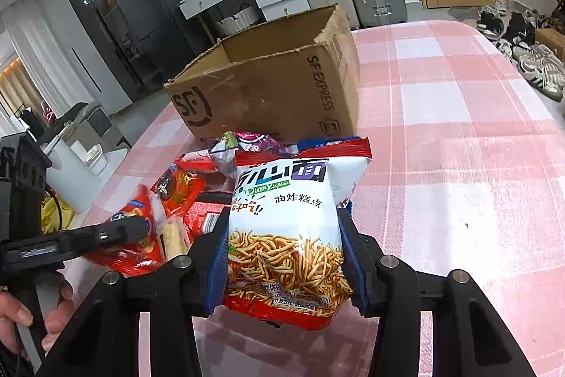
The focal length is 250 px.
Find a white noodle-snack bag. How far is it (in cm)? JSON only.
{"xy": [285, 249], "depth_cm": 8.0}
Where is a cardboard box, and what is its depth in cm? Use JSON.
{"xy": [283, 78], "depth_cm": 20.7}
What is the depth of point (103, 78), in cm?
261.9
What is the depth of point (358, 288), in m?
0.067
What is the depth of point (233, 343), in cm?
13.6
